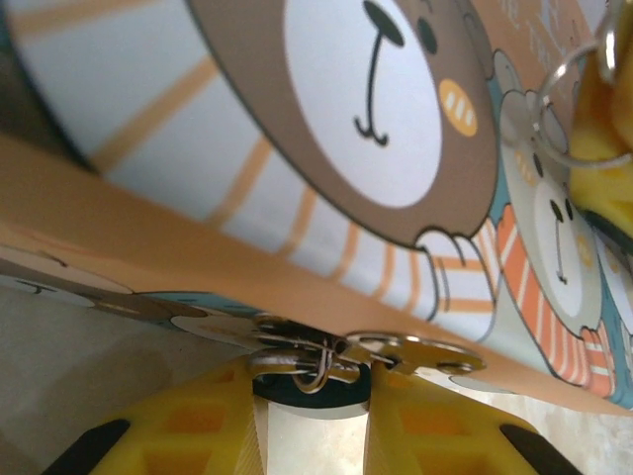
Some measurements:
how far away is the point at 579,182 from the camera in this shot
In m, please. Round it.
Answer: 0.06 meters
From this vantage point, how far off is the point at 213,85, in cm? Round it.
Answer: 3 centimeters
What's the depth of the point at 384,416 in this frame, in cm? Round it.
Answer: 7 centimeters
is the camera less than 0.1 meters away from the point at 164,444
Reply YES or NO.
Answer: YES
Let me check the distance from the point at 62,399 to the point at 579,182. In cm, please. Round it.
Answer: 10 centimeters
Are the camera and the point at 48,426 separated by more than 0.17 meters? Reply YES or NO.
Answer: NO
